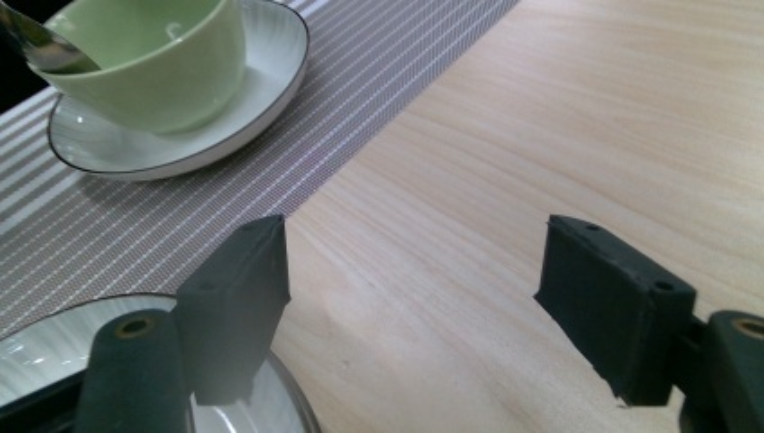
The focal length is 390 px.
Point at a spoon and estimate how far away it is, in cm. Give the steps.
Pixel: (49, 51)
Opposite edges: (31, 64), (51, 32)
Apparent size = sqrt((51 - 31)^2 + (64 - 32)^2) = 38 px
True size: about 2.1 cm
Depth = focal length * true size / apparent size = 390 * 2.1 / 38 = 21.6 cm
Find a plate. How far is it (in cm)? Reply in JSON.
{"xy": [110, 150], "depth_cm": 25.6}
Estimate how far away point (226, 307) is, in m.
0.056
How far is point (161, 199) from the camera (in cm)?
23.9
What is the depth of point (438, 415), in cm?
14.6
